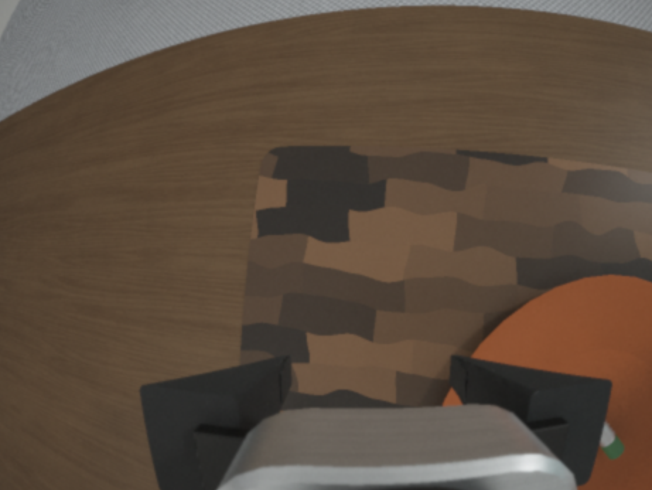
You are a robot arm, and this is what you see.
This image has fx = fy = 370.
Can you tell how much farther the camera is from the point at x=152, y=37 than from the plate at pixel x=642, y=405?
[1] 281.9 centimetres
[2] 560.9 centimetres
[3] 141.7 centimetres
[4] 71.2 centimetres
Answer: 3
Tell me the distance between the camera and the battery at pixel x=611, y=442.
[1] 23.8 centimetres
[2] 16.6 centimetres
Answer: 2
For the log: distance between the point at x=152, y=37 and the battery at pixel x=611, y=442?
[1] 219.9 centimetres
[2] 101.9 centimetres
Answer: 1
Need depth of the point at x=160, y=40 from the camera.
[1] 331.8 centimetres
[2] 156.5 centimetres
Answer: 2
Which is nearer to the camera, would you say: the point at x=292, y=204 or the point at x=64, y=354?
[1] the point at x=64, y=354
[2] the point at x=292, y=204
Answer: 2
Distance from the plate at pixel x=642, y=405 to the point at x=71, y=476?
[1] 57.4 centimetres
[2] 97.9 centimetres
Answer: 1
Depth estimate for the point at x=152, y=230, please.
[1] 58.2 centimetres
[2] 29.9 centimetres
Answer: 2
If you measured straight from the point at x=292, y=204 to the point at x=64, y=354 with a ruler, what would you get?
[1] 13.9 centimetres
[2] 30.6 centimetres
Answer: 2
